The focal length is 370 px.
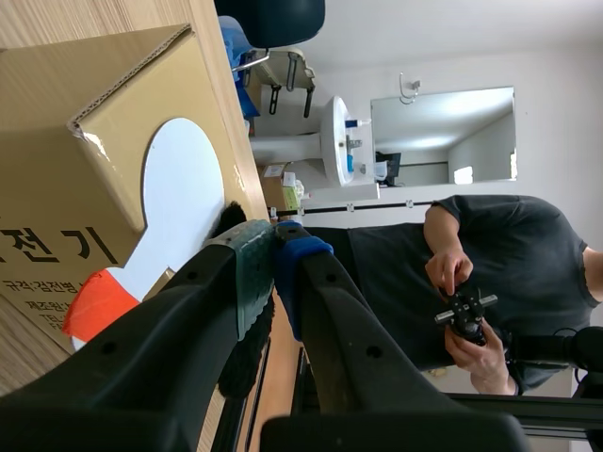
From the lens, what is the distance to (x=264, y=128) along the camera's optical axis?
7.644ft

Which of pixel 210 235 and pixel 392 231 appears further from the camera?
pixel 392 231

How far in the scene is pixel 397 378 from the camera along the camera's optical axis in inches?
2.41

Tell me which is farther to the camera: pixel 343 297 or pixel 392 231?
pixel 392 231

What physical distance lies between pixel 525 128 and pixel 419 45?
2.554 feet

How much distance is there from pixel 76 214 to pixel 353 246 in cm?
89.8

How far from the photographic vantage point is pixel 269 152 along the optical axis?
7.252 feet

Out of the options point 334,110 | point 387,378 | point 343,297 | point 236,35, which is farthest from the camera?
point 334,110

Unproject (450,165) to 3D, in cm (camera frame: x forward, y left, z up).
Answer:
(264.5, -103.1, 42.3)

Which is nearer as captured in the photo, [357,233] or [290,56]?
[357,233]

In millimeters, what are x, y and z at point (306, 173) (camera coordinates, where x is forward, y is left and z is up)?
(2249, 5, 305)

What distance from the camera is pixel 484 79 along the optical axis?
211.9cm

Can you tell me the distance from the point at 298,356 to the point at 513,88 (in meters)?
2.056

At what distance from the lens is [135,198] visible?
0.441 feet

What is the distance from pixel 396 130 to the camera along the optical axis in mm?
2515

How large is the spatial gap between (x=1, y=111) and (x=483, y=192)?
240.9 cm

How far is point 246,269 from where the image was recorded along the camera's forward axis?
106mm

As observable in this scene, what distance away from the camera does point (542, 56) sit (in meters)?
2.060

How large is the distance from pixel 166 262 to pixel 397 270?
86.4cm

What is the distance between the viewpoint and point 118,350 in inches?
2.51

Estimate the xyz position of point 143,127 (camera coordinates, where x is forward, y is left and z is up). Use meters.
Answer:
(0.138, 0.062, 0.036)

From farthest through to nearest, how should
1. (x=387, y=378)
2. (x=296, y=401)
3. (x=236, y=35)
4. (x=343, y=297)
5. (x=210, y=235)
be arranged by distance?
(x=236, y=35) > (x=296, y=401) > (x=210, y=235) > (x=343, y=297) > (x=387, y=378)

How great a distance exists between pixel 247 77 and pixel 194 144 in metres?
1.992
